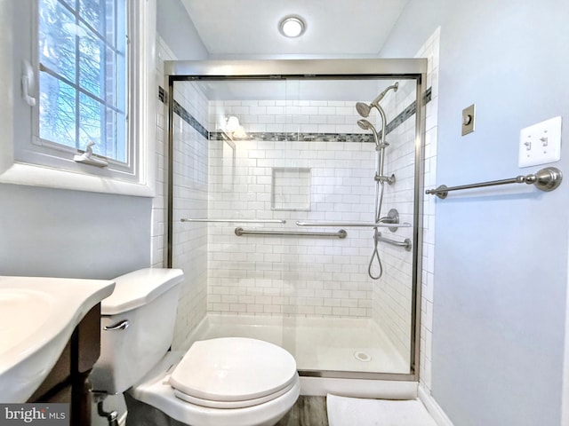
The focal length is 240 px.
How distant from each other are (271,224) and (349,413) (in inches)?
51.1

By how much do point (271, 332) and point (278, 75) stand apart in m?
1.94

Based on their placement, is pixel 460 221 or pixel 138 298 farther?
pixel 460 221

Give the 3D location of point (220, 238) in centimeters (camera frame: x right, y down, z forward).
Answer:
(-55, 22, 206)

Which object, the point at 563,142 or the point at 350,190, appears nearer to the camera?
the point at 563,142

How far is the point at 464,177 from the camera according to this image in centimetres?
107

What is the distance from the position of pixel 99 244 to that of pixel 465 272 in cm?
155

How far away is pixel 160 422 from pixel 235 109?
1.97 meters

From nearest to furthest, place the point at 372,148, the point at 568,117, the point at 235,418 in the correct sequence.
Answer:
the point at 568,117
the point at 235,418
the point at 372,148

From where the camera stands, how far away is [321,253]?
216 cm

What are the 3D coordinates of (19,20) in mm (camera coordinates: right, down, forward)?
(-766, -556, 700)

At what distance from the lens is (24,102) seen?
0.72 m

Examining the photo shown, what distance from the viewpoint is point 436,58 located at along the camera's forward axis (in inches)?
51.6

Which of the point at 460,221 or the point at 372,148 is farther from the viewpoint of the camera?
the point at 372,148

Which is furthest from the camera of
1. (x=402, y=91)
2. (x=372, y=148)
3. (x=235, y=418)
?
(x=372, y=148)

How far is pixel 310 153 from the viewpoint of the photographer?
2.11m

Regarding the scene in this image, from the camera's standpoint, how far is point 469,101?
1.04 metres

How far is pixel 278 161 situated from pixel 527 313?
5.49ft

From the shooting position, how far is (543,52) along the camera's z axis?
0.74 meters

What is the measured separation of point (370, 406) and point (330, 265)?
1020 mm

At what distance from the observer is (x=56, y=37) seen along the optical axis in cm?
84

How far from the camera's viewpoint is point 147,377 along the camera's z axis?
966mm

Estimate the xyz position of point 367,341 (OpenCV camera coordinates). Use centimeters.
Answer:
(65, 100, 189)
